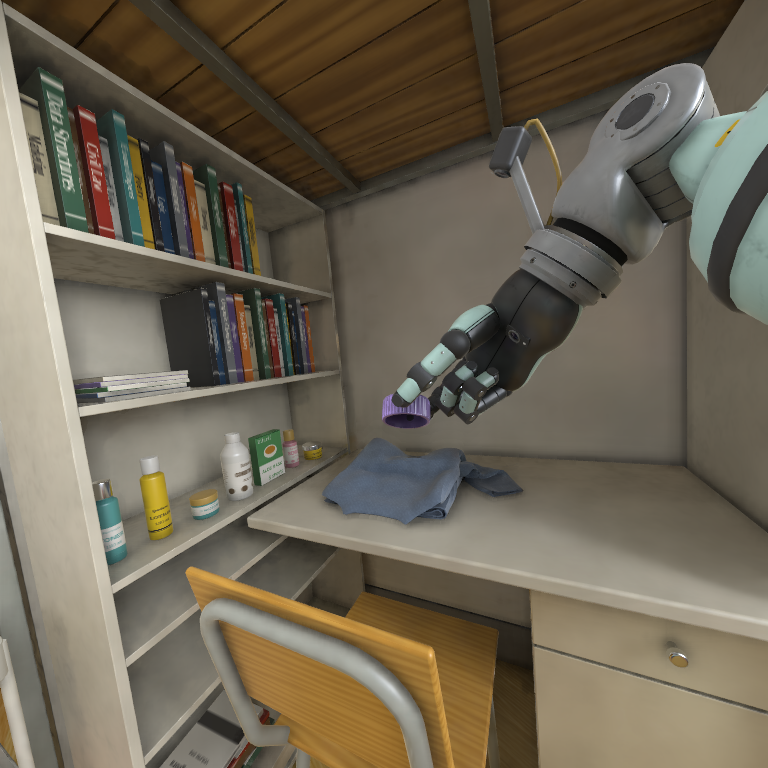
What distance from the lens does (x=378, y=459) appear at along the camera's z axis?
32.81 inches

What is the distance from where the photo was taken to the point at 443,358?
22.3 cm

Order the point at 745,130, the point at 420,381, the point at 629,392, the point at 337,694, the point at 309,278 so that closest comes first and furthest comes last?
the point at 745,130, the point at 420,381, the point at 337,694, the point at 629,392, the point at 309,278

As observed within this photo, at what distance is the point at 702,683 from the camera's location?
0.43 m

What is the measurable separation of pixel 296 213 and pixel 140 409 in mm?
790

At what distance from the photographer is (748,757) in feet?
1.37

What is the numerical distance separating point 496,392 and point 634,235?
5.40 inches

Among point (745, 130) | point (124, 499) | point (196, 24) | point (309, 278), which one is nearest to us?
point (745, 130)

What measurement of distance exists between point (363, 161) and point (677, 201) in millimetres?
972

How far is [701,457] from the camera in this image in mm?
719

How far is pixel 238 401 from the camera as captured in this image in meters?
1.04

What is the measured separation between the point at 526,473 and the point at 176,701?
0.93 m

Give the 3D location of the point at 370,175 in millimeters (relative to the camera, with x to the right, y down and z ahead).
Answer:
(-45, -687, 1006)

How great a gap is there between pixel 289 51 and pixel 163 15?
203mm

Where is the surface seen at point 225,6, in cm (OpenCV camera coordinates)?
(-26.1, -62.1, 50.2)

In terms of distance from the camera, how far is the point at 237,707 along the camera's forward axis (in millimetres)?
468

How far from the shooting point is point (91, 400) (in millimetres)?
554

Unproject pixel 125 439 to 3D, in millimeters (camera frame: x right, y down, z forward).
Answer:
(-635, 136, 750)

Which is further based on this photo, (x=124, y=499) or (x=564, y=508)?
(x=124, y=499)

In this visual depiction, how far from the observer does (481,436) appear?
101.4 cm

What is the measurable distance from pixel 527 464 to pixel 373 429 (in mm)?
549

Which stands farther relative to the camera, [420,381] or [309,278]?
[309,278]
